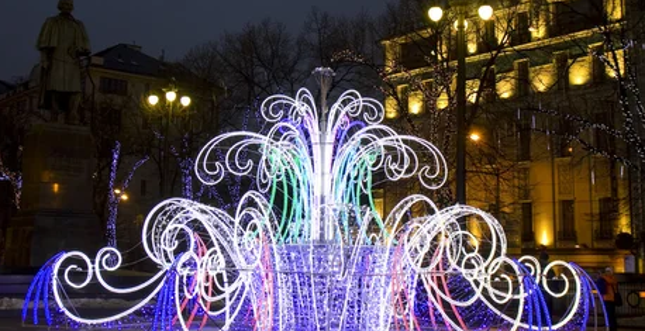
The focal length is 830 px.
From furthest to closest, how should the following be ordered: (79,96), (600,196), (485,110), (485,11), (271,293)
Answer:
1. (600,196)
2. (485,110)
3. (79,96)
4. (485,11)
5. (271,293)

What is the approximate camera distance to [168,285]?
11014 millimetres

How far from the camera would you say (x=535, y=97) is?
4009cm

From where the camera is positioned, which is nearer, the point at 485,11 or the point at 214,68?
the point at 485,11

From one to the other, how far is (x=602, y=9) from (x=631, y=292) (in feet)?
28.4

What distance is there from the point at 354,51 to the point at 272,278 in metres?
21.9

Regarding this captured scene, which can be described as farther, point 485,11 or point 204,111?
point 204,111

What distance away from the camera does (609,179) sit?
129 feet

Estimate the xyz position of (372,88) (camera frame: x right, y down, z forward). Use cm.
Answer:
(203, -315, 3383)

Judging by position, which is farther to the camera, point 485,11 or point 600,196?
point 600,196

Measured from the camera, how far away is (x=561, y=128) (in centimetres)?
3844

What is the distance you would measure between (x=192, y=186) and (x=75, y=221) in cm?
2350

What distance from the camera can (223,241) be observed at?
12.9m

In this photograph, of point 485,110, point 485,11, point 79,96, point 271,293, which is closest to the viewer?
point 271,293

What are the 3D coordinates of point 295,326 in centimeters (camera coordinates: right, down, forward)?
(-42, 247, 1278)

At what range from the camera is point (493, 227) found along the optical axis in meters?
13.6

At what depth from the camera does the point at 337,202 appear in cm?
1340

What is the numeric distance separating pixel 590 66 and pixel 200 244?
31102 mm

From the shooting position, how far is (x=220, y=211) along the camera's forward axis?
536 inches

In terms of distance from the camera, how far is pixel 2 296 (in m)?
18.3

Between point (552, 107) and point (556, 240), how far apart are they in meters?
6.53

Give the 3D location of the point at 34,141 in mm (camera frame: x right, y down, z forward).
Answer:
(-7316, -608, 20874)

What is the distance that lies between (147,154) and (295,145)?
99.9ft
